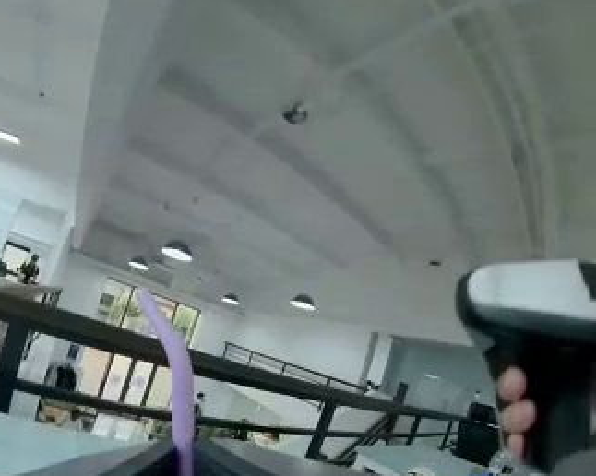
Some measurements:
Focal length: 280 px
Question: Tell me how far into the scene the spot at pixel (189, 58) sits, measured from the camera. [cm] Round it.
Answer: 266 centimeters

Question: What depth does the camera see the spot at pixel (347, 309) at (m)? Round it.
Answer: 6.63 meters

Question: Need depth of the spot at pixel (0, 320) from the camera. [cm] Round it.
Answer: 42 centimeters

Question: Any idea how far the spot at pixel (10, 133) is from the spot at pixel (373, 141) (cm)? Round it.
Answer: 481 centimeters

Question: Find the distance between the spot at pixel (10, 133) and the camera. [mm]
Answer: 2591 millimeters

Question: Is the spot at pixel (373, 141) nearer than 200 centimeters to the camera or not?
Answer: nope

